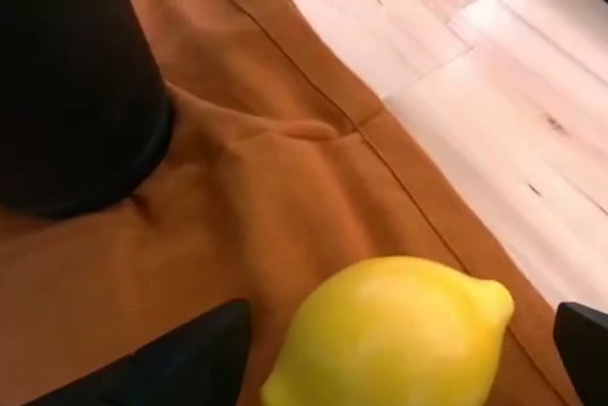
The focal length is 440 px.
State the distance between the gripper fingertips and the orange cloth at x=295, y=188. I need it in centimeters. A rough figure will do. Around 5 cm.
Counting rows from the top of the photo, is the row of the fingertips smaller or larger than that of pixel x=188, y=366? Smaller.
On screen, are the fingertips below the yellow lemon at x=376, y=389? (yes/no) No.
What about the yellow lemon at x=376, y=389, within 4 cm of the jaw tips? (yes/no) Yes.
